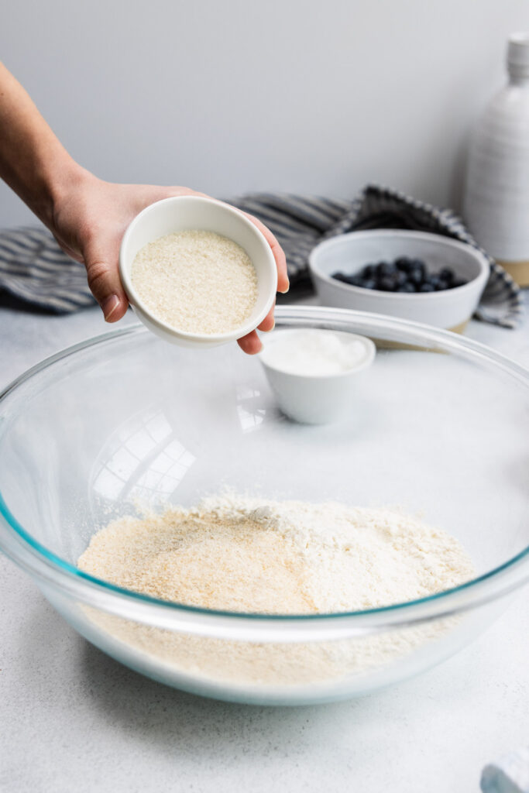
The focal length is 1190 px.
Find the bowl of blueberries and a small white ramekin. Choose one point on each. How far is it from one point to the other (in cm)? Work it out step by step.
Bowl of blueberries: at (400, 276), depth ≈ 95.6 cm
Small white ramekin: at (205, 221), depth ≈ 65.4 cm
Difference across the image ≈ 14.1 cm
Depth difference = 95.6 - 65.4 = 30.2 cm
Total distance = √(difference across the image² + depth difference²) = √(14.1² + 30.2²) = 33.3 cm
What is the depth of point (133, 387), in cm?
71.4
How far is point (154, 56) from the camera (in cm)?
106.1
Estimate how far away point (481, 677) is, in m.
0.599
